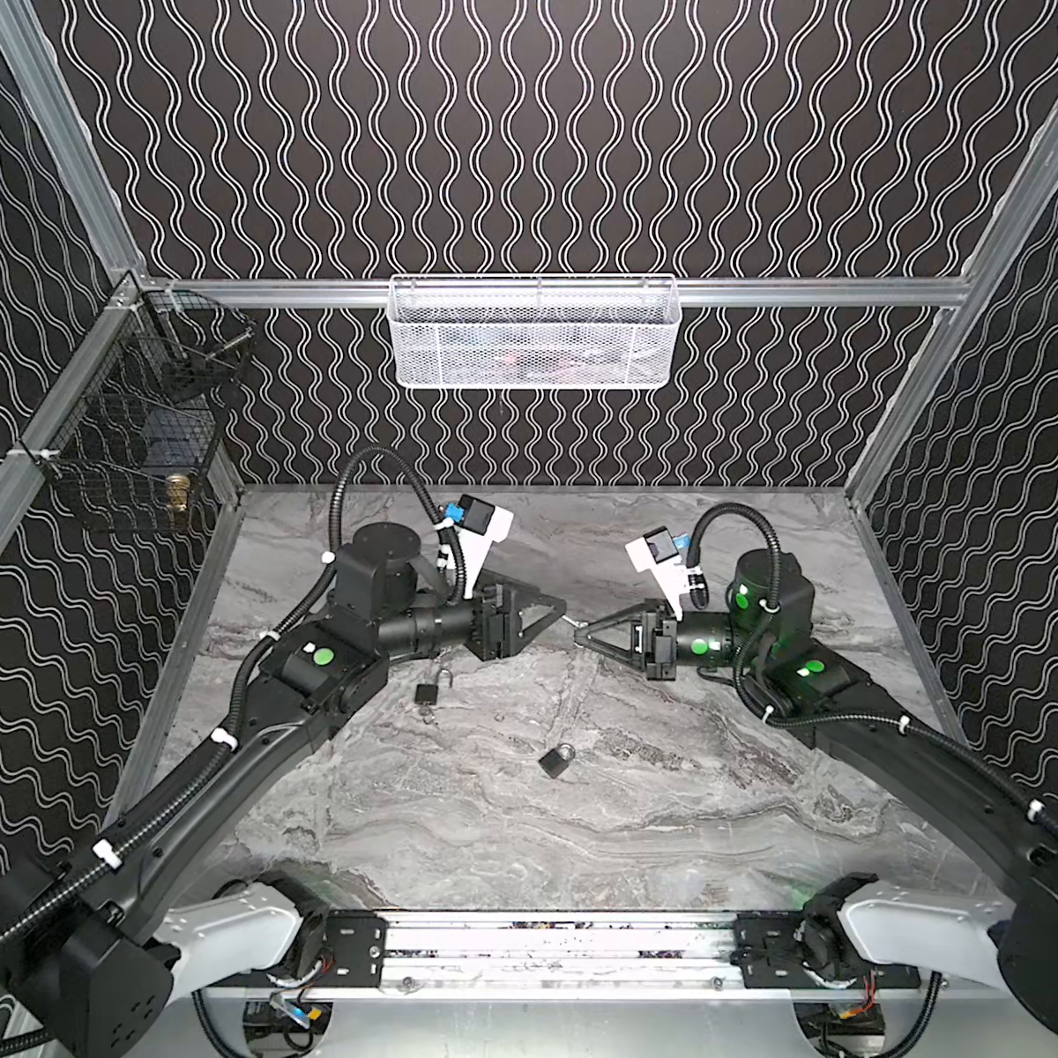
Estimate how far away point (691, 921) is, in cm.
79.2
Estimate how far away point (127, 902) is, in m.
0.399
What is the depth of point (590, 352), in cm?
96.4
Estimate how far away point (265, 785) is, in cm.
49.0
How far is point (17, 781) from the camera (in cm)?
73.3
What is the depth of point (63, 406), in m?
0.767
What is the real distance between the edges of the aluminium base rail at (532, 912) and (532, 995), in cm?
8.3
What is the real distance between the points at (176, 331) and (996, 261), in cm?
117.1
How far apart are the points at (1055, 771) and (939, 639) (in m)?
0.268
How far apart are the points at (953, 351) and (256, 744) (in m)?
1.096
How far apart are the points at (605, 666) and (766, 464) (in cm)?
52.5
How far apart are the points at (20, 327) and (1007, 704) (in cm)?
129.7
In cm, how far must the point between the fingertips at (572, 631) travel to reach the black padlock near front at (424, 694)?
34.7
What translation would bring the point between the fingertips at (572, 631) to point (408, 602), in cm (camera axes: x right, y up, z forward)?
-15.4, 3.9, -12.7
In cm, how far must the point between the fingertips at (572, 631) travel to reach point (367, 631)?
24.0
